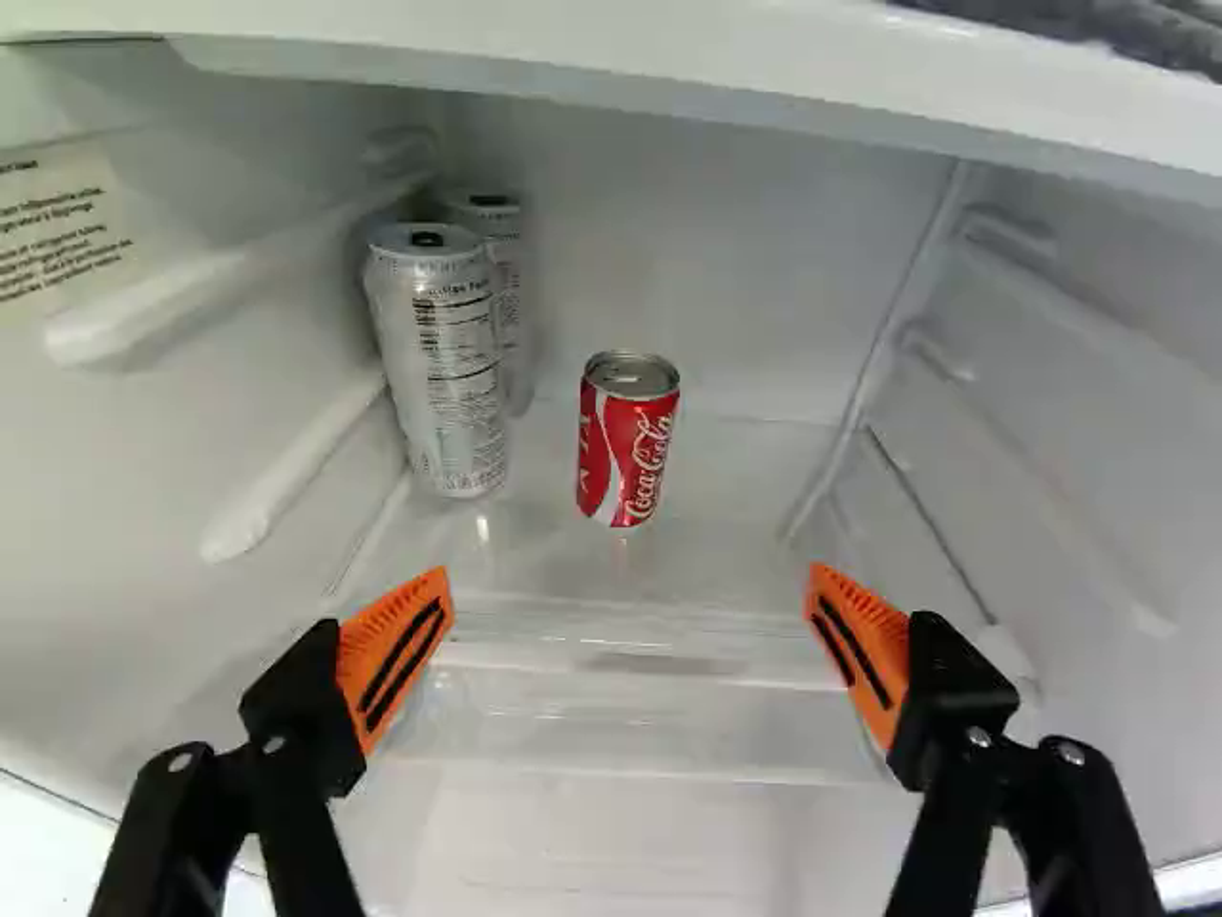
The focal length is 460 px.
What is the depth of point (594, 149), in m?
0.31
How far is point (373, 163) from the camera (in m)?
0.24
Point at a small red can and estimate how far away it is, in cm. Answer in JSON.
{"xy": [629, 440], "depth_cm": 25.5}
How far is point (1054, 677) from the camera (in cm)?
23.7
